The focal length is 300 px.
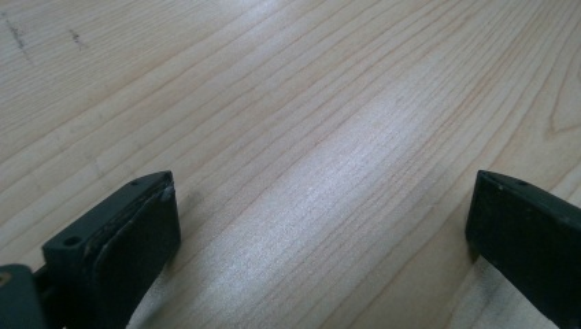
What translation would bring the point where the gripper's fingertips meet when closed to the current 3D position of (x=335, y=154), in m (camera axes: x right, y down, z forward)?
(0.008, -0.012, 0.007)

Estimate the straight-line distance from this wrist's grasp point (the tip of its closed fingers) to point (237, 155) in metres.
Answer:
0.03

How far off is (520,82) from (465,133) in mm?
42

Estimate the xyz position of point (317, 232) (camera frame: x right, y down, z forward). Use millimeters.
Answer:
(9, 24, 106)

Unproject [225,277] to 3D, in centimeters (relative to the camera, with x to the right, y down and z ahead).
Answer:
(-2.2, 3.8, 10.0)

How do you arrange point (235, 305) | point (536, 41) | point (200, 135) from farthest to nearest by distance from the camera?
point (536, 41), point (200, 135), point (235, 305)

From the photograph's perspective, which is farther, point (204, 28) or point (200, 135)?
point (204, 28)

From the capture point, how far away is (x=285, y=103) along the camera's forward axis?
0.13m

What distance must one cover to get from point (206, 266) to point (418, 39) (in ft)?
0.47

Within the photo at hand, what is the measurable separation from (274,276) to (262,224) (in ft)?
0.06

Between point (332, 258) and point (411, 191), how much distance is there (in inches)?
1.59

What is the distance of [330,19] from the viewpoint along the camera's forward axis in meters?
0.15

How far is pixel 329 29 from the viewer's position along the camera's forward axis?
15.1cm

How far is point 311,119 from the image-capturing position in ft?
0.42

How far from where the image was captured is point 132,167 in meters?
0.12

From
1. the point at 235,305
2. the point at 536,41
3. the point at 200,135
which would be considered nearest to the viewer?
the point at 235,305

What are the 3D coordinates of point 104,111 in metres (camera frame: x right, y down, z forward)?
(-0.080, -0.023, 0.127)

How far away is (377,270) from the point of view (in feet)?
0.33

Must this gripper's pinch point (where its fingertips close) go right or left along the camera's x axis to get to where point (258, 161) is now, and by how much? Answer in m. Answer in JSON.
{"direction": "left", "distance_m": 0.022}

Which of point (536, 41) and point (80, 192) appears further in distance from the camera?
point (536, 41)

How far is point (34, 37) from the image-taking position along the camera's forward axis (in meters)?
0.14

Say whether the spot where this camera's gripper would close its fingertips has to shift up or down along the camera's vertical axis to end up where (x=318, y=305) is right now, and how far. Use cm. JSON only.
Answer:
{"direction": "down", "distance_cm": 3.8}

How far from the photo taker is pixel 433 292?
9.9cm

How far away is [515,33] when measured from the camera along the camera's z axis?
0.487ft

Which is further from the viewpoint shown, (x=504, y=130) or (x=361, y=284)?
(x=504, y=130)

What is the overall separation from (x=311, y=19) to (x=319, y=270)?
123mm

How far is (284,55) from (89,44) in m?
0.10
